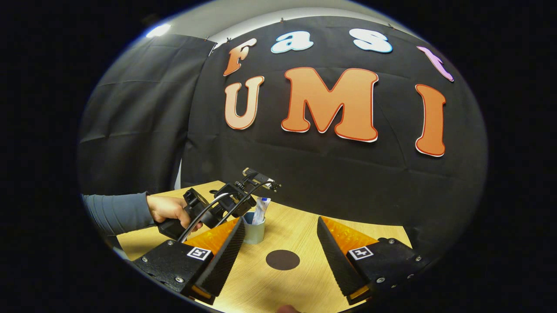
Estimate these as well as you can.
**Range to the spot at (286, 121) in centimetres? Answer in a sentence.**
The camera is separated from the spot at (286, 121) by 52.4 centimetres.

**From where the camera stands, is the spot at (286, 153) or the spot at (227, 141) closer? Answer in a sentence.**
Measured from the camera, the closer of the spot at (286, 153) and the spot at (227, 141) is the spot at (286, 153).

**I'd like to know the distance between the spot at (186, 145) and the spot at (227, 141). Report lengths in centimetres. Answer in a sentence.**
The spot at (186, 145) and the spot at (227, 141) sit about 34.0 centimetres from each other.

